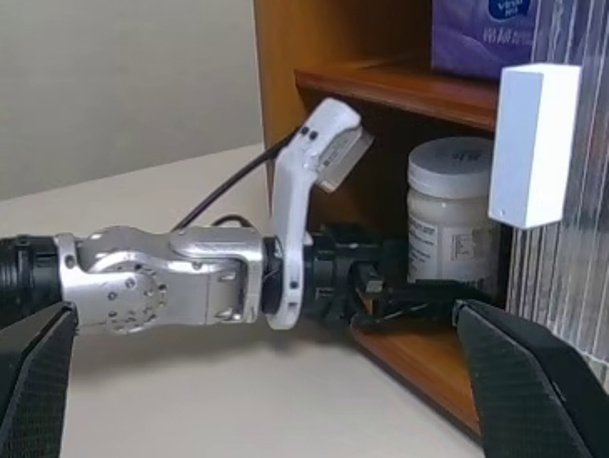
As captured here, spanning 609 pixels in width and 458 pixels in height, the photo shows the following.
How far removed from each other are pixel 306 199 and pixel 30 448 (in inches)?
11.41

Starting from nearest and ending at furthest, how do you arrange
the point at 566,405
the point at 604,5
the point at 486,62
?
the point at 566,405, the point at 604,5, the point at 486,62

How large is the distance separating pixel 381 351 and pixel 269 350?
0.258 ft

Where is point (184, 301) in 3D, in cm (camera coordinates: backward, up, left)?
(-35.6, -4.0, 6.6)

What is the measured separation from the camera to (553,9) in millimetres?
243

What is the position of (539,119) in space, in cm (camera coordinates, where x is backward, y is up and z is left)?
(-23.7, 3.6, -7.8)

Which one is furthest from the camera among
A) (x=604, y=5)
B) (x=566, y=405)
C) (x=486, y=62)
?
(x=486, y=62)

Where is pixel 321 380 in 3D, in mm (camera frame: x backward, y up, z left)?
(-410, -95, -10)

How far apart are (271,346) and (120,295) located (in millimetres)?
133

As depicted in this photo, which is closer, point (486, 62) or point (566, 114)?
point (566, 114)

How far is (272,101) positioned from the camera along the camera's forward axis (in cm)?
40.8

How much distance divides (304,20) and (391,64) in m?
0.057

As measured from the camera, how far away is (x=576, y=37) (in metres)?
0.238

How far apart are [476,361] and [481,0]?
0.266 meters

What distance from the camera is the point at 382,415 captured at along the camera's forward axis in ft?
1.238

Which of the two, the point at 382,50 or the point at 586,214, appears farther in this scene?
the point at 382,50

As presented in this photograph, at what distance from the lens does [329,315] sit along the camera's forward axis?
384mm

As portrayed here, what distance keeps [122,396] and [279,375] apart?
10.0cm

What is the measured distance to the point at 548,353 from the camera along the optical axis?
9.1 cm

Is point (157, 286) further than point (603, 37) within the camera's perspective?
Yes

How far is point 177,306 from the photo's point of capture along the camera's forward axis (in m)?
0.356

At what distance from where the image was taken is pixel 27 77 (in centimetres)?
92.5

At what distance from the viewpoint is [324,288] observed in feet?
1.226
